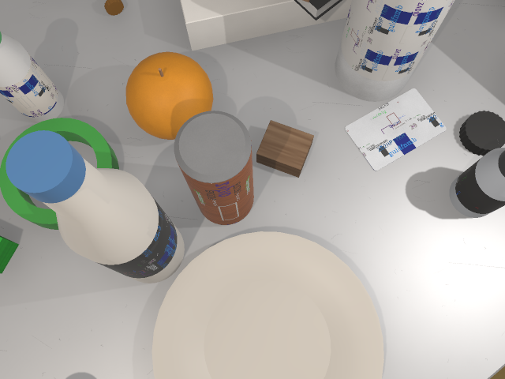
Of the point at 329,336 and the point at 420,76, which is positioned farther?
the point at 420,76

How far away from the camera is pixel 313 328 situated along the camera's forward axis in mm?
406

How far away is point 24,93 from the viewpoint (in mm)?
419

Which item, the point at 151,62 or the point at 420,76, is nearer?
the point at 151,62

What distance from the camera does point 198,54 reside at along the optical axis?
493mm

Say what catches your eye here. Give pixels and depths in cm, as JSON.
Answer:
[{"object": "card", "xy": [394, 129], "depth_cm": 46.4}, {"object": "cap", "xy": [483, 133], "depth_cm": 44.6}]

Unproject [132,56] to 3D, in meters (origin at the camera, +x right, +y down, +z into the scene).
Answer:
(-0.126, -0.139, 0.494)

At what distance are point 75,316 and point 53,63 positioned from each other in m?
0.260

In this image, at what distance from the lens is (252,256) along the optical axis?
417 millimetres

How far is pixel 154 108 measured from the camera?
403 mm

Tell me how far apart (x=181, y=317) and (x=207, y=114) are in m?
0.181

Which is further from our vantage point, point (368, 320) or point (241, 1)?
point (241, 1)

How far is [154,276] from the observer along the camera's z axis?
39.4 centimetres

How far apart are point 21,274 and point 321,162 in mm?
296

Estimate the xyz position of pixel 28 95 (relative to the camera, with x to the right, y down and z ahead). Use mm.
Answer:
(-202, -84, 424)

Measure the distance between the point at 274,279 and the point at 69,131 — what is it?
23.5 cm

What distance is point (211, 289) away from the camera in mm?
412

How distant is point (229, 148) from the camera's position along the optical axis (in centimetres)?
31.7
